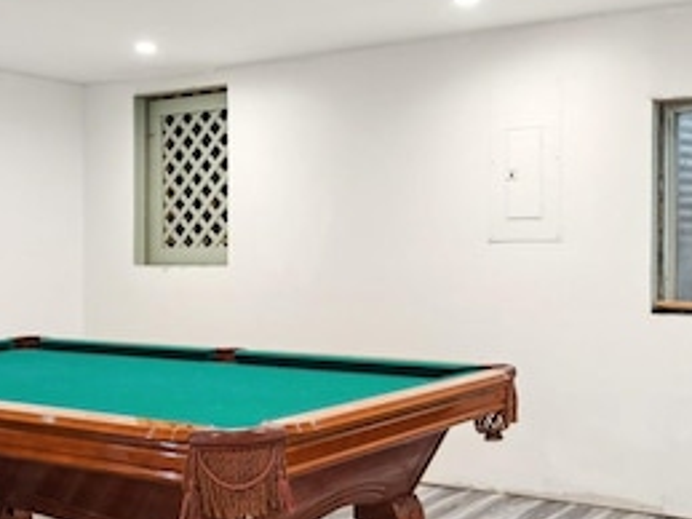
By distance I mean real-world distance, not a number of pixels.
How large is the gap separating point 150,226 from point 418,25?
8.33ft

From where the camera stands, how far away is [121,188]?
250 inches

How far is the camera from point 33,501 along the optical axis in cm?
273

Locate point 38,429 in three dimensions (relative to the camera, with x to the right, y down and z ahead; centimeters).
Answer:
(-74, 41, 237)

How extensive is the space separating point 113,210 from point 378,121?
84.4 inches

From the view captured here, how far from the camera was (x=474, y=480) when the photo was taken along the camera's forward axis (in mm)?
4890

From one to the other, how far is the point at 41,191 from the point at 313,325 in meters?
2.13

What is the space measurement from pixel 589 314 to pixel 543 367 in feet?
1.23

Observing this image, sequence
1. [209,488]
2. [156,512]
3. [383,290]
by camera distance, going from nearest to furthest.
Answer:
[209,488]
[156,512]
[383,290]

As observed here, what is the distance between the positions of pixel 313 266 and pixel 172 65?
5.07 feet

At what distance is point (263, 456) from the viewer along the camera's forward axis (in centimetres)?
207

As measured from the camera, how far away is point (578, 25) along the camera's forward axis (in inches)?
176

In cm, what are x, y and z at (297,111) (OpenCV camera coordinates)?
(-27, -88, 551)

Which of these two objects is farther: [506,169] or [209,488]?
[506,169]

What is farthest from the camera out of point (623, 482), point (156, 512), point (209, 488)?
point (623, 482)

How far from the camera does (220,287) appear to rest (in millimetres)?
5858

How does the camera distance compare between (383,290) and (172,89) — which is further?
(172,89)

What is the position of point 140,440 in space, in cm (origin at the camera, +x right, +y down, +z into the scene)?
(-46, 41, 219)

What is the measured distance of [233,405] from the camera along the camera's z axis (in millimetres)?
2623

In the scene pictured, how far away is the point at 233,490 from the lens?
2046 millimetres

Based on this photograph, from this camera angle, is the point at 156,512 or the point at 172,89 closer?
the point at 156,512

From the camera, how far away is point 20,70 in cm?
607

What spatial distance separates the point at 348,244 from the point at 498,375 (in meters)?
2.44
